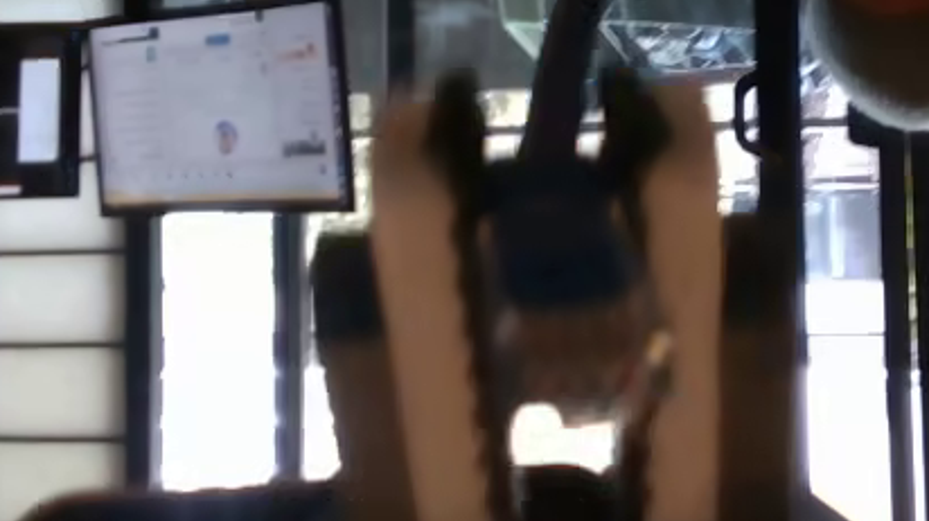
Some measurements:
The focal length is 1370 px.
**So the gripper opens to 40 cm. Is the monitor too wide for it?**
no

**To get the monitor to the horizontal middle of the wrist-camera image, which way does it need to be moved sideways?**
right

